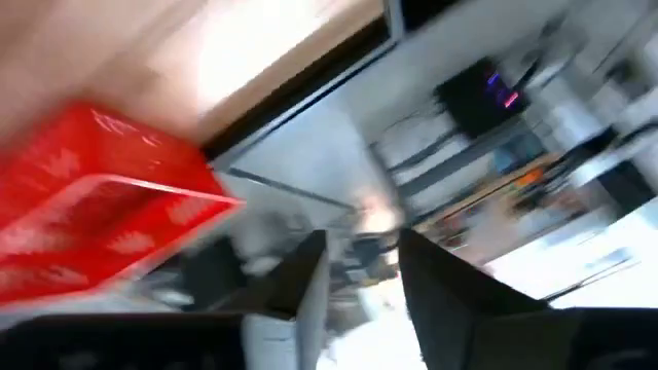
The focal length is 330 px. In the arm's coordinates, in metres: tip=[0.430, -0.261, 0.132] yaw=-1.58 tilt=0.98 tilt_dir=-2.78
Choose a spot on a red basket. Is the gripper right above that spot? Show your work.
Red basket: pixel (110, 189)
Going straight down, the gripper lands: above the image
Error right in the image: about -0.125 m
Error up in the image: about -0.114 m
Image right, in the arm's axes = (cos(yaw), sin(yaw)) = (cos(-1.58), sin(-1.58)) = (-0.009, -1.000)
Image up, in the arm's axes = (-sin(yaw), cos(yaw)) = (1.000, -0.009)
Move = error right * image right + error up * image up = -0.125 * (-0.009, -1.000) + (-0.114) * (1.000, -0.009) = (-0.113, 0.126) m
New position = tip + move = (0.430, -0.261) + (-0.113, 0.126) = (0.317, -0.135) m
Distance to move = sqrt((-0.113)^2 + 0.126^2) = 0.169 m
Lined up (within 0.02 m)? 0.169 >= 0.02, so no
